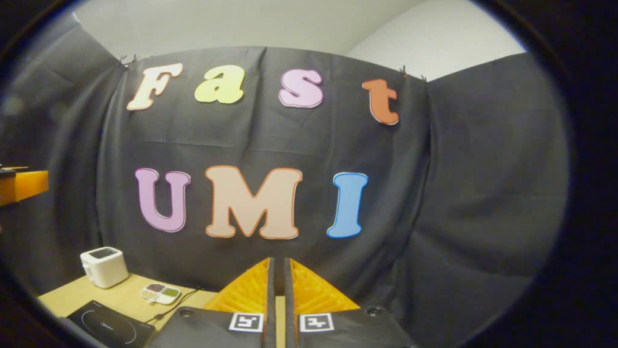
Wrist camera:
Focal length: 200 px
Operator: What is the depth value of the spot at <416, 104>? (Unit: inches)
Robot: 42.6 in
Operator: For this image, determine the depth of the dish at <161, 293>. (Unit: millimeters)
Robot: 459 mm
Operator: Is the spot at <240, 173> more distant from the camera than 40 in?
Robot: no
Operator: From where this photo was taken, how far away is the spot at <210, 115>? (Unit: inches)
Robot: 29.7 in
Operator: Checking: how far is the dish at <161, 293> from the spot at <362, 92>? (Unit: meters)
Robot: 1.450 m
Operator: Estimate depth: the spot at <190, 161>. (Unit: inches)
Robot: 28.1 in
